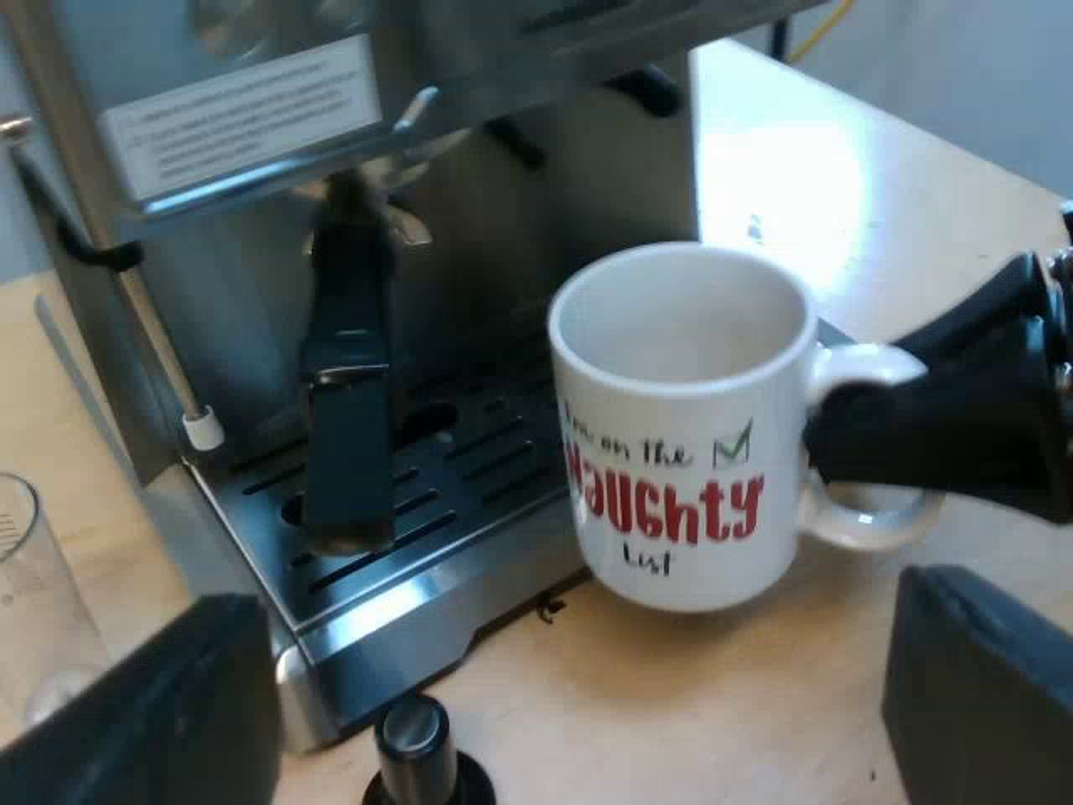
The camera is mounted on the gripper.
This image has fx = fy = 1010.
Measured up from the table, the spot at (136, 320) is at 134 mm.
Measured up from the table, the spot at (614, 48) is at 235 mm.
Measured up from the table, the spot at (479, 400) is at 55 mm.
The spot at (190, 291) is 140 mm above the table.
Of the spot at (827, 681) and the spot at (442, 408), the spot at (442, 408) is higher.
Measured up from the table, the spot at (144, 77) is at 263 mm.
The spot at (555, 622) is 0 mm above the table.
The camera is 367 mm above the table.
